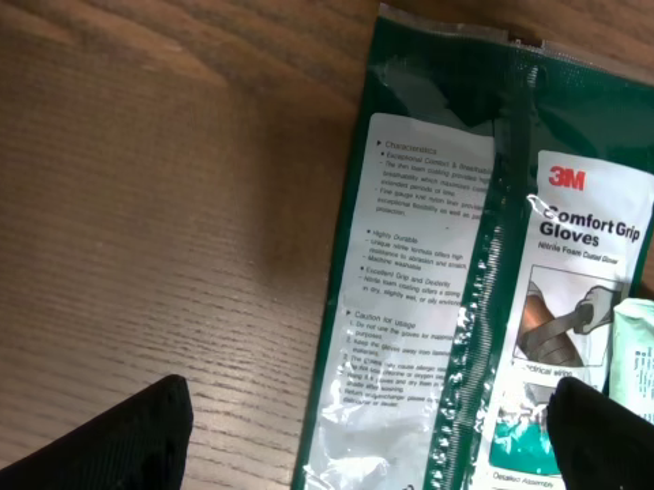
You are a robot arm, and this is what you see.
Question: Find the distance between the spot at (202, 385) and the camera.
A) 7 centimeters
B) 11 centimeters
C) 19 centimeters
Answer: C

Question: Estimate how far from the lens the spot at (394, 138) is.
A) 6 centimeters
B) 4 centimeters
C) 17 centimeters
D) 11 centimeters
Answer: C

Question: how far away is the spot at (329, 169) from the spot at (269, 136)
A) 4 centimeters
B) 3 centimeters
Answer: B

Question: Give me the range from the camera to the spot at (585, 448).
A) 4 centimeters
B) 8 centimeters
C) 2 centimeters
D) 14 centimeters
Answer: B

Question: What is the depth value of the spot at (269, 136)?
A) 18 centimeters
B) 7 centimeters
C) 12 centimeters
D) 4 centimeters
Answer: A

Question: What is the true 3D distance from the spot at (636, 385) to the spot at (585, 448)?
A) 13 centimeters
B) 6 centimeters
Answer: A

